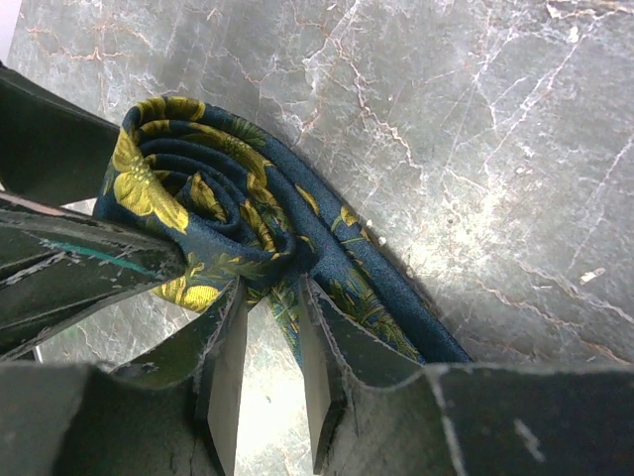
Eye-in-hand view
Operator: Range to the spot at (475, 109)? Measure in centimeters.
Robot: roughly 12.4 cm
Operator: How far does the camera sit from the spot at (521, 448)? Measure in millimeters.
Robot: roughly 32 mm
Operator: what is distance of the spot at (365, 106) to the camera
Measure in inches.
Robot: roughly 5.7 in
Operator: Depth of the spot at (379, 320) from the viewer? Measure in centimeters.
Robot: roughly 13.4 cm
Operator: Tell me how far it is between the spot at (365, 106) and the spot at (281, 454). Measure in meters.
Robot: roughly 0.135 m
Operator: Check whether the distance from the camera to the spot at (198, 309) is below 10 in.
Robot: yes
